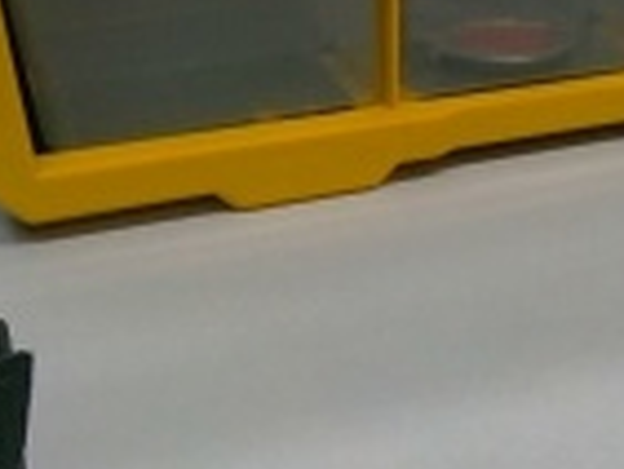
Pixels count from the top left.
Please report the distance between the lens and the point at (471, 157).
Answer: 14.2 in
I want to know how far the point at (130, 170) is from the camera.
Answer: 12.4 in
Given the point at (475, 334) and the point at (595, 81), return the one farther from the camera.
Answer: the point at (595, 81)
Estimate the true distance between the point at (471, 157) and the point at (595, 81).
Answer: 2.2 in
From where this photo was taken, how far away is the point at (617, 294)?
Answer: 10.8 in
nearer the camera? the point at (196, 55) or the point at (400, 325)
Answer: the point at (400, 325)
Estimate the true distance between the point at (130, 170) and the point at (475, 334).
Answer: 4.9 in
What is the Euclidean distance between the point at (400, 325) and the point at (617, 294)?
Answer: 2.6 in
